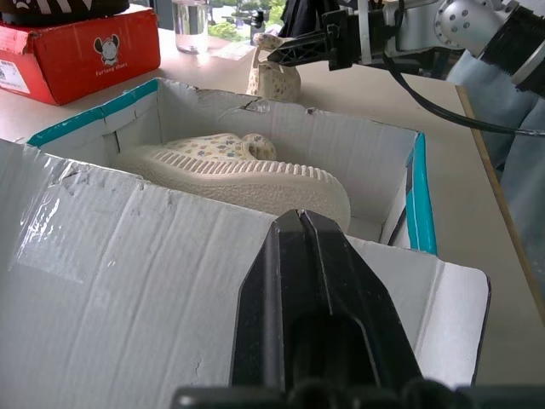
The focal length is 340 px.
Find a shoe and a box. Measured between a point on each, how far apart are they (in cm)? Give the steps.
Shoe: pixel (232, 169), depth: about 20.6 cm
Box: pixel (57, 64), depth: about 39.5 cm
Difference in the image plane: about 27.2 cm
Depth difference = 39.5 - 20.6 = 18.9 cm
Straight-line distance = sqrt(difference in the image plane^2 + depth difference^2) = sqrt(27.2^2 + 18.9^2) = 33.1 cm
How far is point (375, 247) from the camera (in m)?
0.129
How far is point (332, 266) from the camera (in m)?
0.066
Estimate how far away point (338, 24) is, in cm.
34.2
